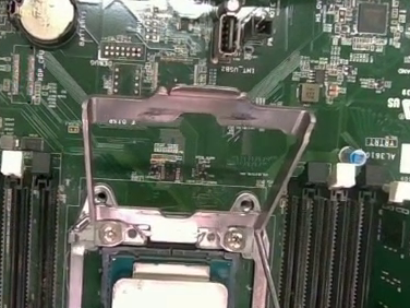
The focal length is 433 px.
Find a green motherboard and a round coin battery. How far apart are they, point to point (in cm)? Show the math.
Green motherboard: pixel (150, 3), depth: about 16.2 cm
Round coin battery: pixel (47, 12), depth: about 15.5 cm
Offset in the image plane: about 3.7 cm
Depth offset = 16.2 - 15.5 = 0.7 cm
Total distance = sqrt(offset in the image plane^2 + depth offset^2) = sqrt(3.7^2 + 0.7^2) = 3.8 cm
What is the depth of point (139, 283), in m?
0.160
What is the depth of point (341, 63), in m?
0.166
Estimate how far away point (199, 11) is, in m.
0.163
